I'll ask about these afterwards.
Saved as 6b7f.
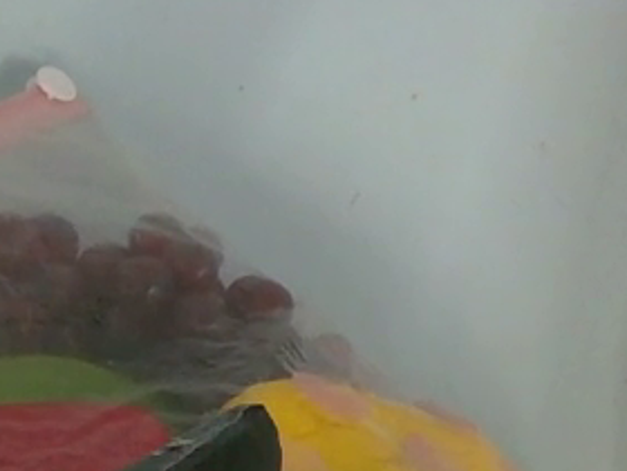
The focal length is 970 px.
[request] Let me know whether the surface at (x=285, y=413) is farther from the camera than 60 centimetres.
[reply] Nope
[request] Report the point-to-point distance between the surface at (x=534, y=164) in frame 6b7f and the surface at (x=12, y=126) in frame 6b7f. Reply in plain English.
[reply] Approximately 24.2 centimetres.
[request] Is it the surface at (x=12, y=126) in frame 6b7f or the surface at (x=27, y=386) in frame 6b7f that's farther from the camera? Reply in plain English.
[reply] the surface at (x=12, y=126) in frame 6b7f
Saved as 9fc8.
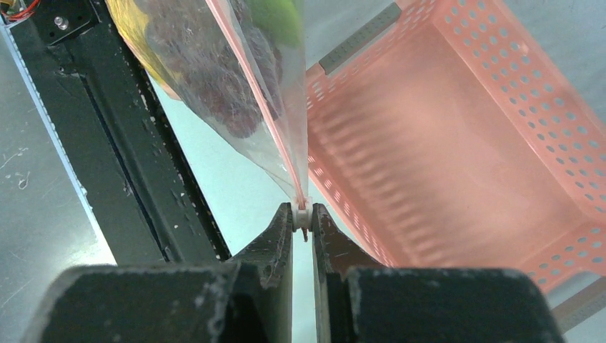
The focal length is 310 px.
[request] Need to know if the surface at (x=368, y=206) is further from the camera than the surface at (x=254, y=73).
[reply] Yep
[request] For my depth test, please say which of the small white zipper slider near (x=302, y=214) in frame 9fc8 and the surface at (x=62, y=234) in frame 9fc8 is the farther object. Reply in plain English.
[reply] The surface at (x=62, y=234) in frame 9fc8 is the farther one.
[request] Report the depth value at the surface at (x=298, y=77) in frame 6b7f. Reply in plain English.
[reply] 46.6 centimetres from the camera.
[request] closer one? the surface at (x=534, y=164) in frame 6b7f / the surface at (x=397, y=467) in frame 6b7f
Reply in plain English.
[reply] The surface at (x=397, y=467) in frame 6b7f, I think.
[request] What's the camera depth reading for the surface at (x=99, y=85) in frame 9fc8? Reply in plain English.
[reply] 36.4 centimetres or so.
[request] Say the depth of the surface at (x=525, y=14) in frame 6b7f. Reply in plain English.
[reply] It's about 52.6 centimetres away.
